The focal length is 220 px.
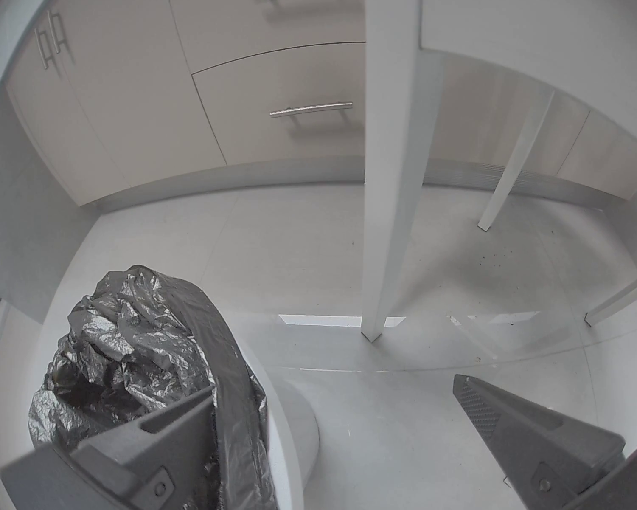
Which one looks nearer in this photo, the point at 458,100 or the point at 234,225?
the point at 458,100

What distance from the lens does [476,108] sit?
1.029 ft

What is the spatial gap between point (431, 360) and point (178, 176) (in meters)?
0.81

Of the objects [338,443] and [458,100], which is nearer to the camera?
[338,443]

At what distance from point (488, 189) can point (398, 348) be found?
513 millimetres

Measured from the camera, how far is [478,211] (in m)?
0.46

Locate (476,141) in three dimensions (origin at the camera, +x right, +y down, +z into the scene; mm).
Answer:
(325, -248, 364)

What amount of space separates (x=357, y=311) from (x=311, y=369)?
0.12 meters

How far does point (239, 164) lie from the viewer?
0.51 m

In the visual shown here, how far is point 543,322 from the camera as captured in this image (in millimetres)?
274

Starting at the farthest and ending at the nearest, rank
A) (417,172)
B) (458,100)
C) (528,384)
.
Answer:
(458,100) → (528,384) → (417,172)

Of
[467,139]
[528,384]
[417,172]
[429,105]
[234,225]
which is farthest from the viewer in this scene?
[234,225]

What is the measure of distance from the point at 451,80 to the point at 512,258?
0.38 metres

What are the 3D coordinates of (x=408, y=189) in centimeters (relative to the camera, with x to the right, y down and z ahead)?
(4.6, -3.5, 10.7)

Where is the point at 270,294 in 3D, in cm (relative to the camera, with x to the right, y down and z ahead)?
(-9.1, 7.4, 41.2)

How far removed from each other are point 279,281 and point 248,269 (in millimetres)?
80

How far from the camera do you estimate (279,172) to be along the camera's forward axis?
58.4 centimetres

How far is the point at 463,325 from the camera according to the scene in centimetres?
31.3

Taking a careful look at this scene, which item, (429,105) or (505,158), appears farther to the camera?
(505,158)

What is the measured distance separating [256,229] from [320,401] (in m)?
0.40

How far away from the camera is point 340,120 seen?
0.40m

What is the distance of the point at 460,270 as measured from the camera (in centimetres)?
37.6

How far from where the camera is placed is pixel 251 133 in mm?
437
